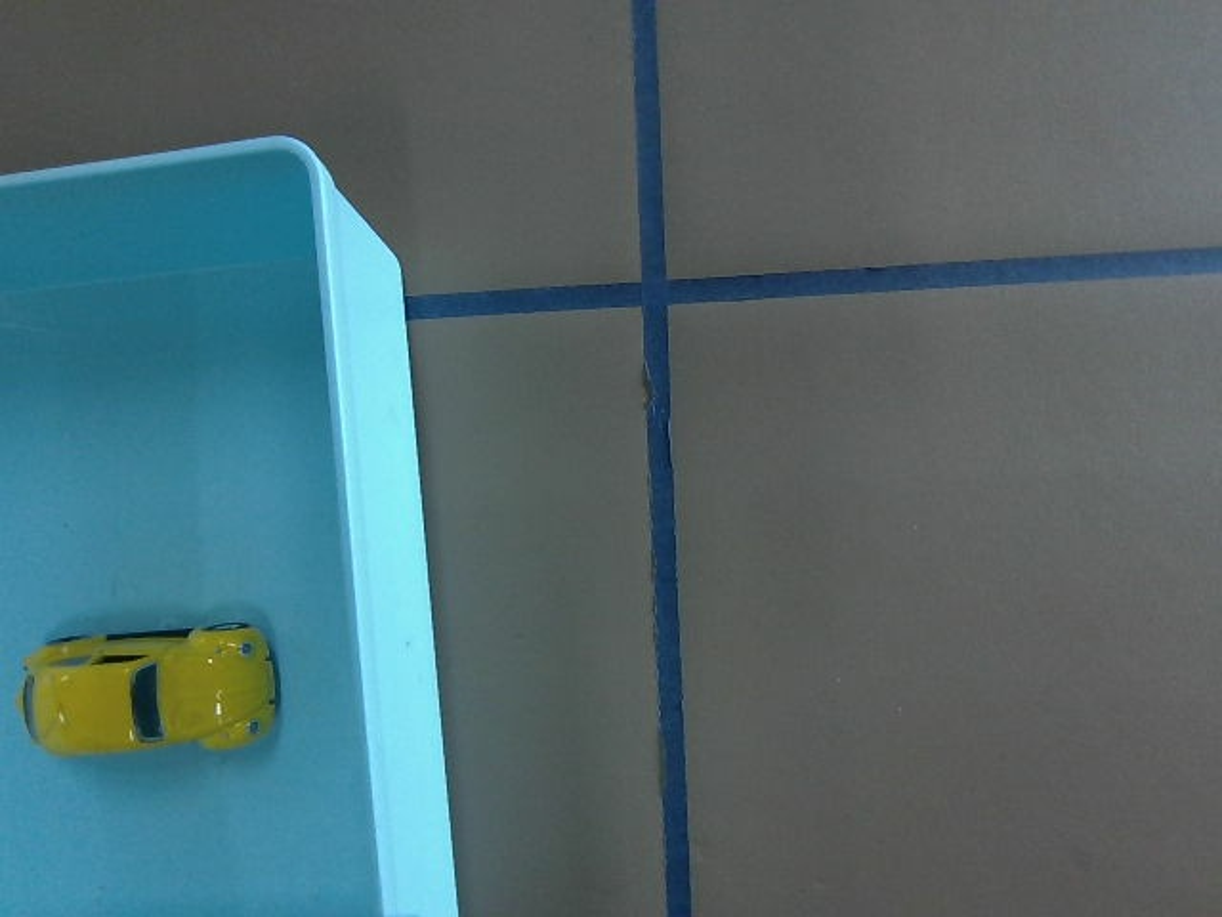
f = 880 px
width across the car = 4.9 cm.
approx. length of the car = 9.8 cm.
